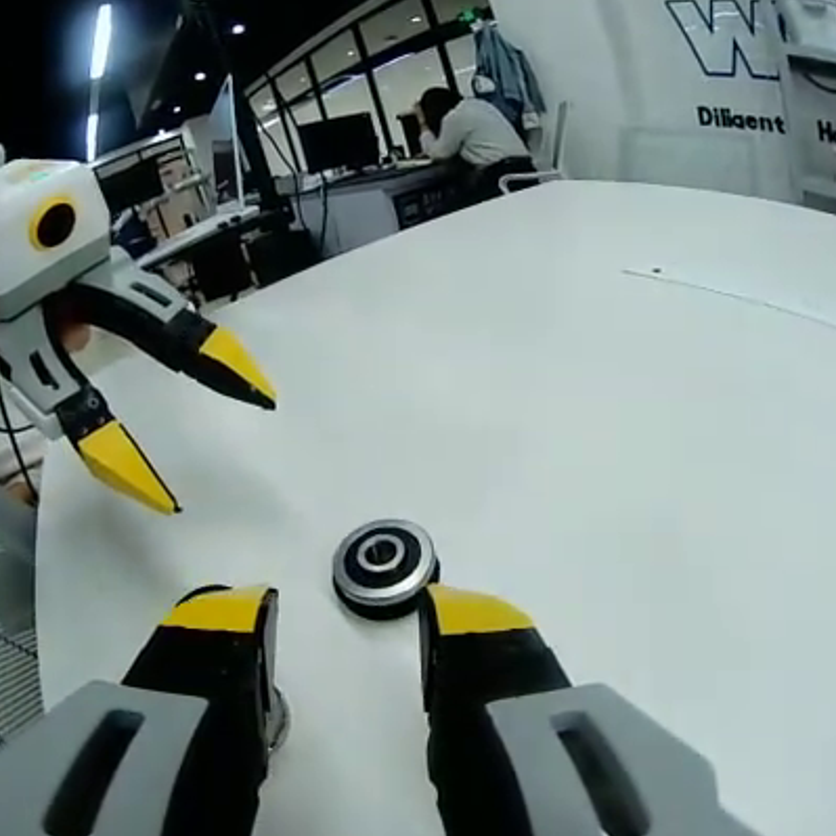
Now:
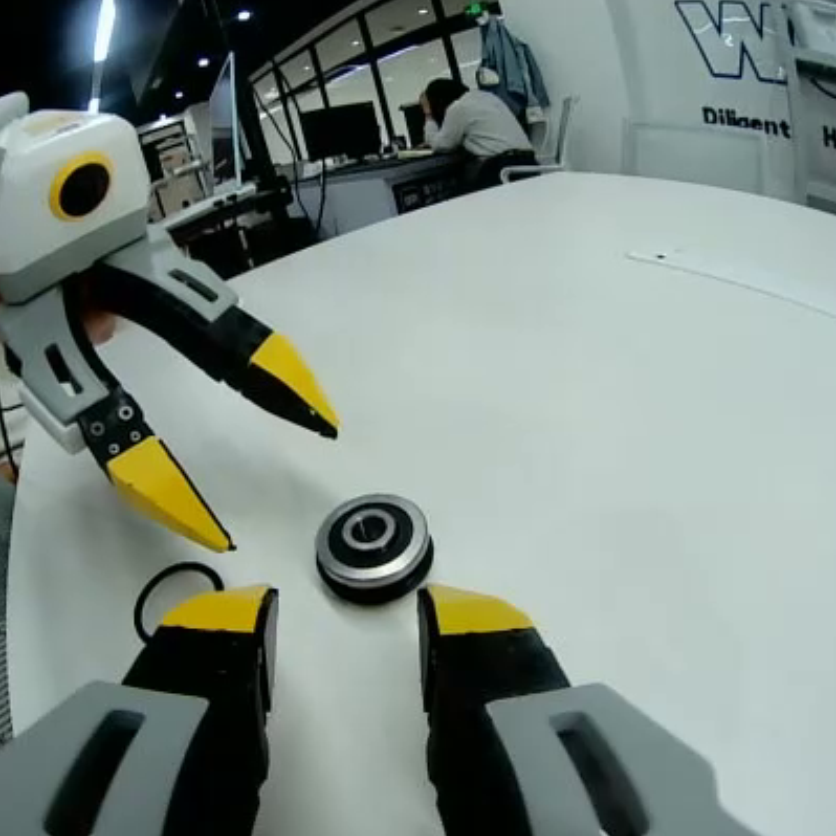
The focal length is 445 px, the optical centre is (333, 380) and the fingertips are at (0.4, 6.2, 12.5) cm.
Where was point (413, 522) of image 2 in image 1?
[421, 545]
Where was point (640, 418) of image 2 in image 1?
[630, 436]
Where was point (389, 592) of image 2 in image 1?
[399, 609]
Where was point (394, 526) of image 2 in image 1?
[404, 550]
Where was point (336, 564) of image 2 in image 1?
[351, 585]
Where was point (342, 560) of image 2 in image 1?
[357, 581]
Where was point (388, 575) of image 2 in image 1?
[399, 593]
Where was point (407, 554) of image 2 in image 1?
[416, 574]
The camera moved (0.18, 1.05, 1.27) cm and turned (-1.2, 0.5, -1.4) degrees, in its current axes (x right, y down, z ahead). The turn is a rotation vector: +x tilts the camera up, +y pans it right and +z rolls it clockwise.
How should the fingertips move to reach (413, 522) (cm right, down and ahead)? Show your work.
Same point in image 1: (421, 545)
Lens distortion: too large to triangulate
Depth ~ 15.1 cm
Right of the camera ~ 2.9 cm
Down from the camera ~ 5.0 cm
From the fingertips = (right, down, depth) - fingertips = (2.9, 5.0, 15.1) - (0.4, 6.2, 12.5) = (2.5, -1.2, 2.6) cm
Is that point where the fingertips would close? no
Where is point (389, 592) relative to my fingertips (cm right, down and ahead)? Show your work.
Same point in image 1: (399, 609)
Lens distortion: too large to triangulate
Depth ~ 14.0 cm
Right of the camera ~ 1.9 cm
Down from the camera ~ 7.3 cm
From the fingertips = (right, down, depth) - fingertips = (1.9, 7.3, 14.0) - (0.4, 6.2, 12.5) = (1.5, 1.1, 1.5) cm
Is that point where the fingertips would close? maybe
